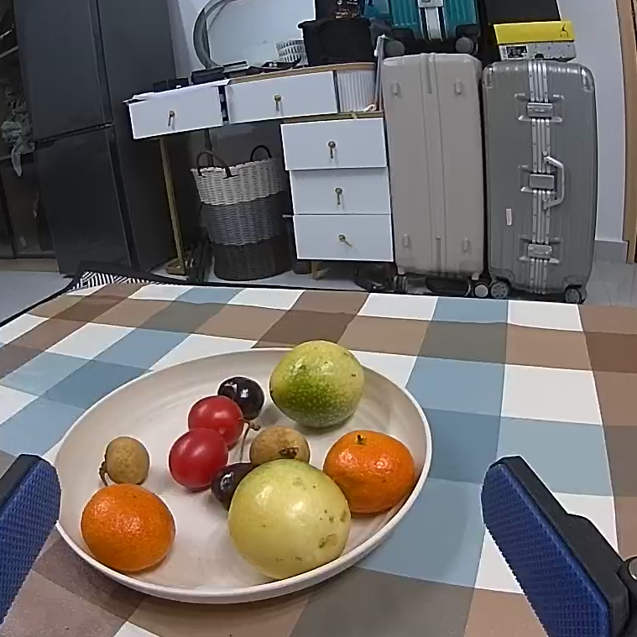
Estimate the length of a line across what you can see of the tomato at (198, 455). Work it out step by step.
True size ≈ 3.4 cm
Edges: (177, 483), (216, 432)
Apparent size = √((216 - 177)² + (483 - 432)²) = 64 px
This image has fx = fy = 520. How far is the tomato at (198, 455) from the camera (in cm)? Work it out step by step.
Depth = focal length × true size / apparent size = 520 × 3.4 / 64 = 27.6 cm
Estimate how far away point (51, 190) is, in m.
2.287
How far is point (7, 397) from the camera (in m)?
0.394
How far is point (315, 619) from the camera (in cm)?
18.8
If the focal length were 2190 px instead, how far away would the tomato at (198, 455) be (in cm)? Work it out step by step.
Depth = focal length × true size / apparent size = 2190 × 3.4 / 64 = 116.3 cm
